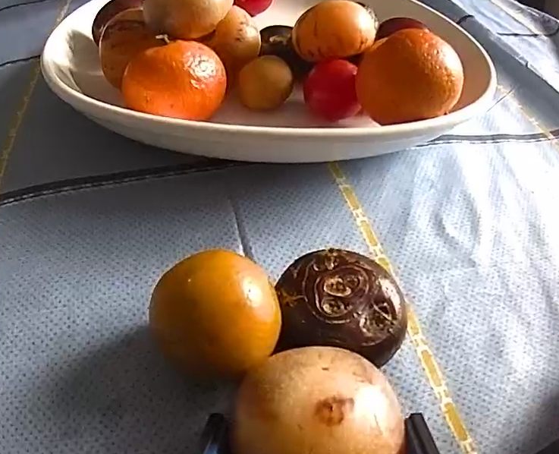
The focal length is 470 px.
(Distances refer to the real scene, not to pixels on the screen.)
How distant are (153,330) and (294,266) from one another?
49mm

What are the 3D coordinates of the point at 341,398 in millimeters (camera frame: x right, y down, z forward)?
(14, 37, 97)

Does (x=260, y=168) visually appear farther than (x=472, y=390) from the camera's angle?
Yes

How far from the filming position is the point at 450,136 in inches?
9.65

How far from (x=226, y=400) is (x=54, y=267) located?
0.08 meters

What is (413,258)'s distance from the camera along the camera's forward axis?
7.01 inches

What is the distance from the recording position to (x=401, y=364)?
5.70 inches

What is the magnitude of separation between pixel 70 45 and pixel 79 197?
0.371 ft

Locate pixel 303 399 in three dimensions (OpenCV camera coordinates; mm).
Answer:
(5, 37, 97)

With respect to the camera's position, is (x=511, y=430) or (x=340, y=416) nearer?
(x=340, y=416)

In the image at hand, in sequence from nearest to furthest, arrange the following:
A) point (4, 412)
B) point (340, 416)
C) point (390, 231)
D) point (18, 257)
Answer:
point (340, 416)
point (4, 412)
point (18, 257)
point (390, 231)

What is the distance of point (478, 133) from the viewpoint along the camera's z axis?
254mm

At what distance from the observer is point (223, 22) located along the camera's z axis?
21.7cm

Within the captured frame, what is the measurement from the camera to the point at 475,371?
0.474ft

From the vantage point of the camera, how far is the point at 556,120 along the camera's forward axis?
274 millimetres

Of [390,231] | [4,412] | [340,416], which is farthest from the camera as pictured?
[390,231]

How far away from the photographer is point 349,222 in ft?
0.62

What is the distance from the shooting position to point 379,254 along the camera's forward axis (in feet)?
0.58

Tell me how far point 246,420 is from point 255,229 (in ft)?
0.30

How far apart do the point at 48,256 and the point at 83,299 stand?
2.8cm

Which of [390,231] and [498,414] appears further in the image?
[390,231]

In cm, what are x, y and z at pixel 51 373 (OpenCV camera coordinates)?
(-7.4, 4.3, 13.2)

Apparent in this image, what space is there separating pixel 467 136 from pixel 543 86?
110mm
